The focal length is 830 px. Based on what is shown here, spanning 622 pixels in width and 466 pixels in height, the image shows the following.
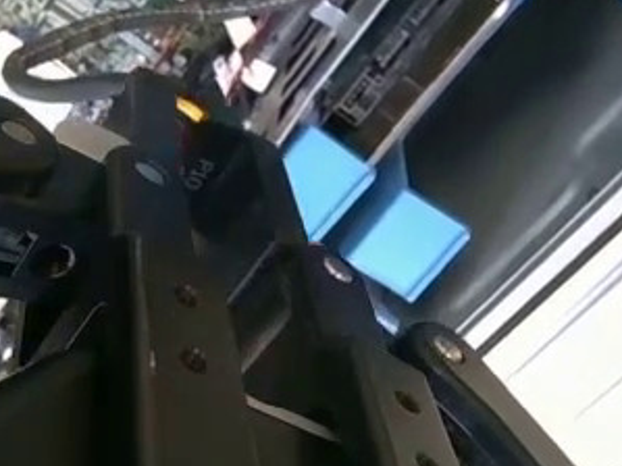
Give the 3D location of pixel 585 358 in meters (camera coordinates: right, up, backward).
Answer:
(0.128, -0.059, -0.421)

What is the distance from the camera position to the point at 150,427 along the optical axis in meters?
0.07

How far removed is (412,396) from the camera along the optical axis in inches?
3.95

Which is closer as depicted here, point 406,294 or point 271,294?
point 271,294

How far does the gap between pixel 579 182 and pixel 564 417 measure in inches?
9.60

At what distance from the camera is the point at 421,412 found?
0.10 metres

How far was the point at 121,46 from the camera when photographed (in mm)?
338

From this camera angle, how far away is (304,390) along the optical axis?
0.11m

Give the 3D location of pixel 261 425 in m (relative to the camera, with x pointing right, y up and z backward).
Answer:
(-0.006, -0.021, -0.092)

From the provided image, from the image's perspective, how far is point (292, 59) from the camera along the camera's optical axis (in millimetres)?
269

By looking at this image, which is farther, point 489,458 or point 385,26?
point 385,26

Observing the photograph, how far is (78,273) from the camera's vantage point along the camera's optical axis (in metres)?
0.11

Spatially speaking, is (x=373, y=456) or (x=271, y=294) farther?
(x=271, y=294)

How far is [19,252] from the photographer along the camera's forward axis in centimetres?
10.5

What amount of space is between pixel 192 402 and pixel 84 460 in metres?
0.01

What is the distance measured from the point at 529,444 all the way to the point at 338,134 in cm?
11.8

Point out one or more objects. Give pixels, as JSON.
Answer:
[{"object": "disk wire", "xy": [186, 117]}]
